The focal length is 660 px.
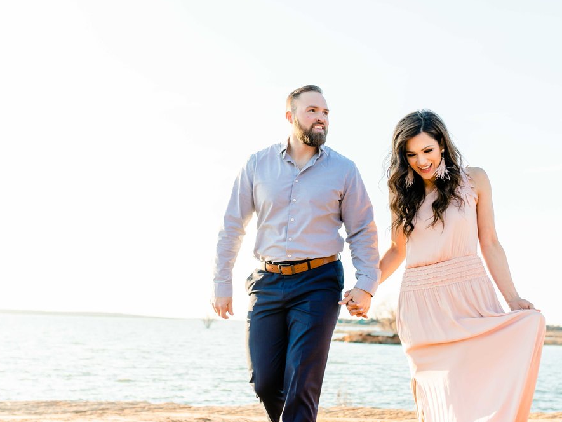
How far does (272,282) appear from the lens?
4571 millimetres

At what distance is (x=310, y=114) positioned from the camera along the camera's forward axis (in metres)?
4.69

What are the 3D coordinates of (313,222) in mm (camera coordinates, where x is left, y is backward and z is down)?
(-228, -4584, 82)

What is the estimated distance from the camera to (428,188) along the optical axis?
15.0 ft

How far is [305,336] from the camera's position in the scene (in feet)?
14.2

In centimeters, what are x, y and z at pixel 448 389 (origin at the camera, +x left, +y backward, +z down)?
(-106, -408, 112)

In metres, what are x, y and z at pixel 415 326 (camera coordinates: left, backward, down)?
(-0.90, -4.36, 0.77)

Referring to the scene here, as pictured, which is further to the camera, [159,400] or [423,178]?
[159,400]

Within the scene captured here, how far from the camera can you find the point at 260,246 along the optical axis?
475cm

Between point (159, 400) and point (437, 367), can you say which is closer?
point (437, 367)

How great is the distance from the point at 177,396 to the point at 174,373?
8.91m

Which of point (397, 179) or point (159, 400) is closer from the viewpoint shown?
point (397, 179)

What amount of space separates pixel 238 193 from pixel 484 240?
183 cm

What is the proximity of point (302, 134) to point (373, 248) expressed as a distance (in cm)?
96

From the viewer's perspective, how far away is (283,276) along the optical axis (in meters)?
4.54

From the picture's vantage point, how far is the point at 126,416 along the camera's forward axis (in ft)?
29.4

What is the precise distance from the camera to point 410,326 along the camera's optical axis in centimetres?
438

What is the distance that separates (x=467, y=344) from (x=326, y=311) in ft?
3.07

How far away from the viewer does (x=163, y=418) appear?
28.3 feet

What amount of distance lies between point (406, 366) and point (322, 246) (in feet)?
104

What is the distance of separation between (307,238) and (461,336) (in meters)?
1.21
